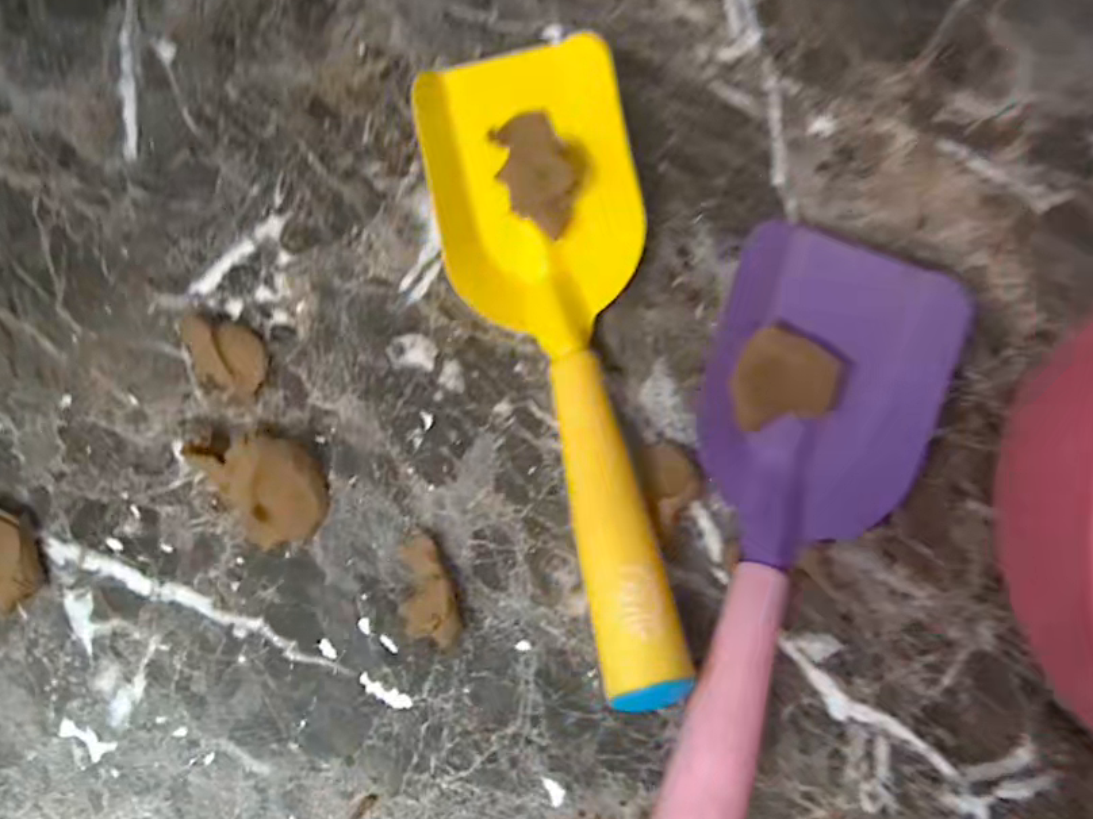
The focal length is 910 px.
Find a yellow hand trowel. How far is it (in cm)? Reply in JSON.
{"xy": [532, 280], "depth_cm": 30.0}
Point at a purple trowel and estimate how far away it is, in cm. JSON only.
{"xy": [812, 477], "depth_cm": 28.2}
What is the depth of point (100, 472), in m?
0.296
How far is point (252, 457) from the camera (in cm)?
27.8
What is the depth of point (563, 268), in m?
0.300
